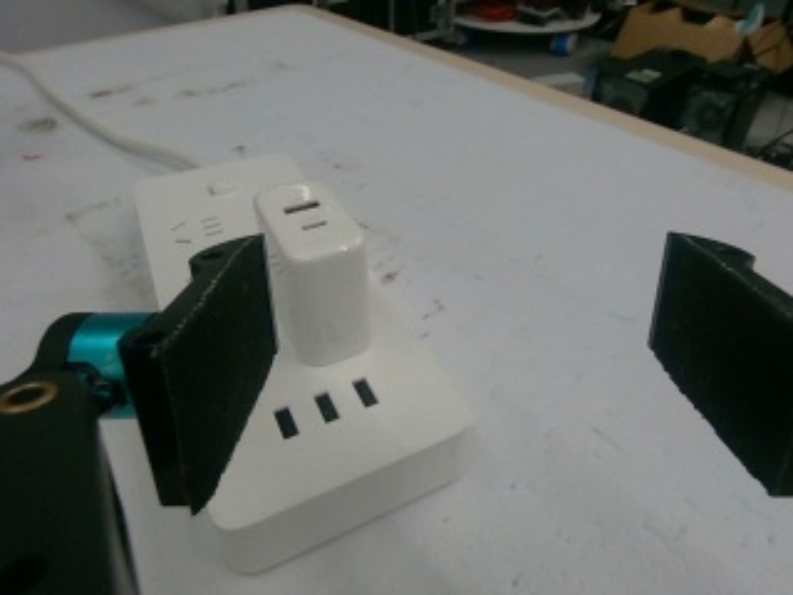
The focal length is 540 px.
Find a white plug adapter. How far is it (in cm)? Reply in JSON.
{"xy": [313, 236], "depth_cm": 17.1}
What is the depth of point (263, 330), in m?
0.11
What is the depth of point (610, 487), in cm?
19.4
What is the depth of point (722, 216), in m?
0.34
